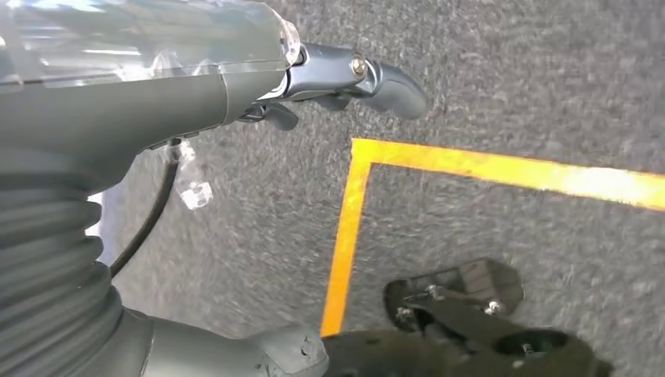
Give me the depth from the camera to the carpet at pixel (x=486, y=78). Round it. approx. 31 cm
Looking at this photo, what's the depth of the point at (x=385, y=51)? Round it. approx. 36 cm
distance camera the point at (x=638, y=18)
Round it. approx. 26 cm
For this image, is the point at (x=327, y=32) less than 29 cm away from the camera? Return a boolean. false
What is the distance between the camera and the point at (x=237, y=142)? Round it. approx. 47 cm
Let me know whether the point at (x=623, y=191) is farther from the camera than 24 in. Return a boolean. false
